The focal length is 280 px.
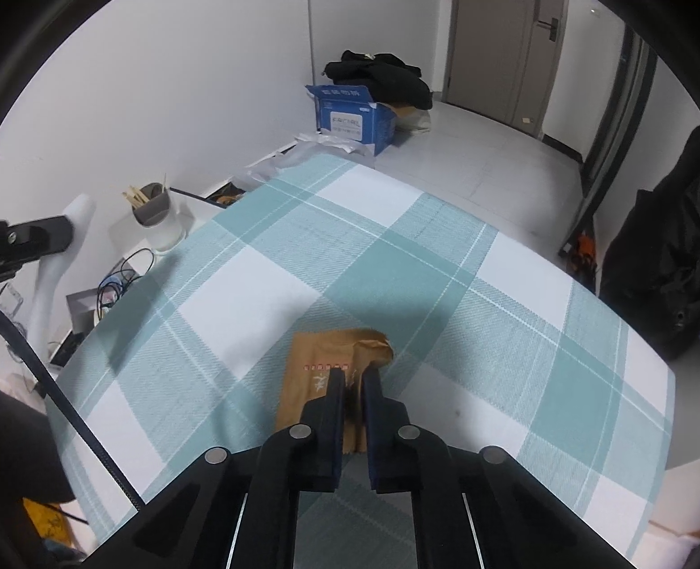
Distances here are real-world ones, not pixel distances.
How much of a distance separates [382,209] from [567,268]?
2.844 feet

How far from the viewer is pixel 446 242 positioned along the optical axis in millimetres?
191

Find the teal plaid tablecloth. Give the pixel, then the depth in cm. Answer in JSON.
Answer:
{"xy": [393, 264], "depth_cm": 18.0}

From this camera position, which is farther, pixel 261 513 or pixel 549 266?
pixel 549 266

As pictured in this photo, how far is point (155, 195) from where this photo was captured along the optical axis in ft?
1.890

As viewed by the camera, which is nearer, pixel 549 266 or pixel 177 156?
pixel 549 266

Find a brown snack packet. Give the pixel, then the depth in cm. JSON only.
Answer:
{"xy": [317, 358], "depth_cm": 12.5}

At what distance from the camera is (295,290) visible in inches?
6.67

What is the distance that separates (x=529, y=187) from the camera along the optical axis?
1047 mm

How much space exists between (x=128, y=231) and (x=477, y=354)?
3.029ft

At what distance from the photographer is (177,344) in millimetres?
147

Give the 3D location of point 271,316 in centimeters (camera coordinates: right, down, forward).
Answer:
(-4.6, 1.8, 15.9)

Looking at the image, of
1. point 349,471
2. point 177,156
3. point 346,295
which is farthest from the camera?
point 177,156

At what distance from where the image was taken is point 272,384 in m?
0.134

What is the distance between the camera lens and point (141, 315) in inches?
6.29

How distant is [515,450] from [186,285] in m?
0.233

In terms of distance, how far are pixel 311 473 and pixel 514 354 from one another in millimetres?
134

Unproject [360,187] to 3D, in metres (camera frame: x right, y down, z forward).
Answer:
(0.009, -0.086, 0.233)

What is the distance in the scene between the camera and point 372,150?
1.085 m
